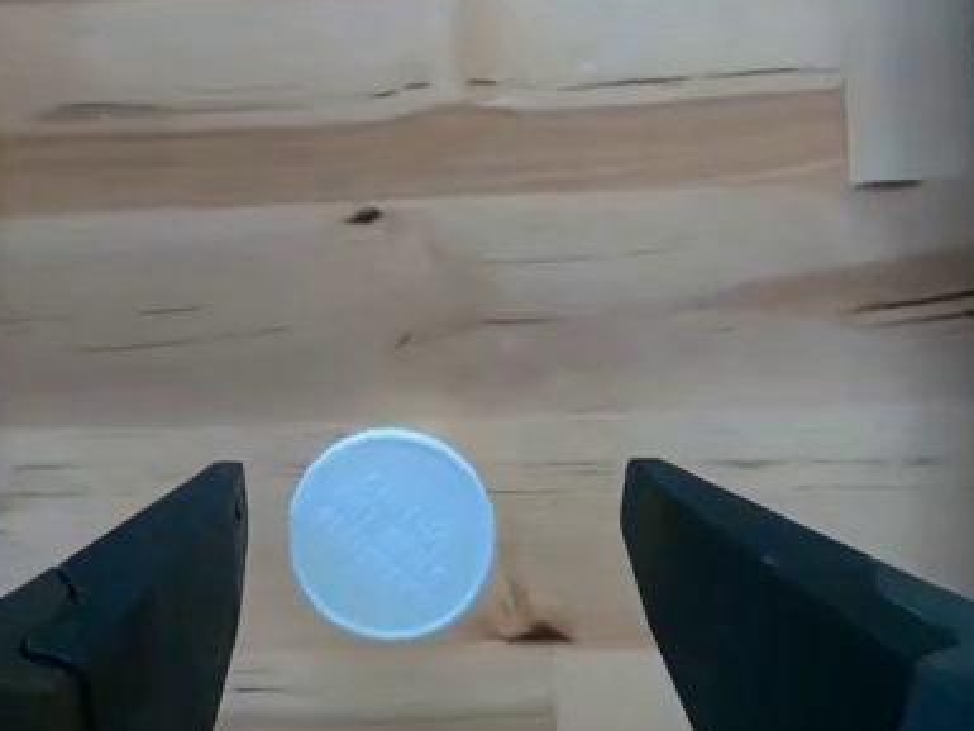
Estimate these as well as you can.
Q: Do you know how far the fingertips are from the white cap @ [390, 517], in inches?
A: 0.4 inches.
